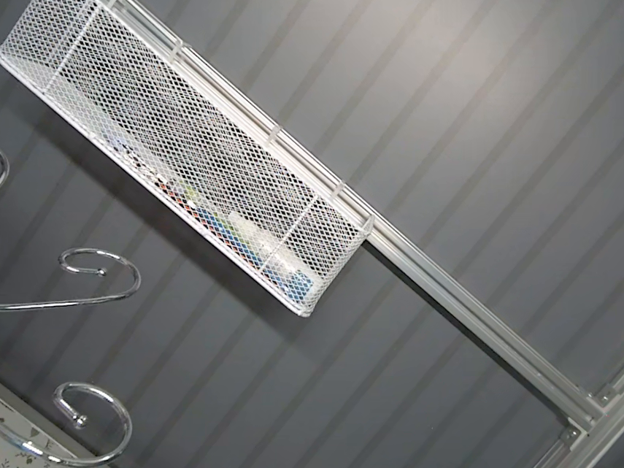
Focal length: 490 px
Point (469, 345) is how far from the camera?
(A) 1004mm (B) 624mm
(B)

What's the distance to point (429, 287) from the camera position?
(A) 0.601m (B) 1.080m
(A)

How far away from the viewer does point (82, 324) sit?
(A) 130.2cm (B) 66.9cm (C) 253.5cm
(B)

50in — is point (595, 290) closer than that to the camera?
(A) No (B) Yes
(B)

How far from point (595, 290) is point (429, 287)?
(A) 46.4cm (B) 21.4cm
(B)

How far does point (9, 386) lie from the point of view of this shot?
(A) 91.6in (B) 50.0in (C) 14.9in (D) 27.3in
(D)

